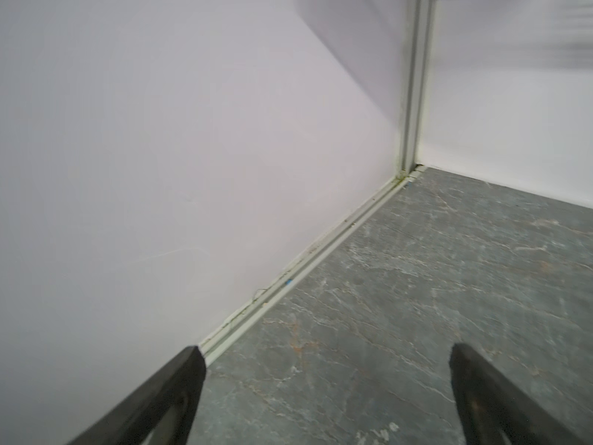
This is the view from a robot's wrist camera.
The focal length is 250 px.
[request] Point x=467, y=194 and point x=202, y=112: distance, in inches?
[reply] 16.2 inches
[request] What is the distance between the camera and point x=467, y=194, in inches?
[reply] 15.6 inches
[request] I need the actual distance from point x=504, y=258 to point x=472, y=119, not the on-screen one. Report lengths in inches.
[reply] 9.8 inches
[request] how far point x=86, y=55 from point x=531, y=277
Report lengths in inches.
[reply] 18.2 inches
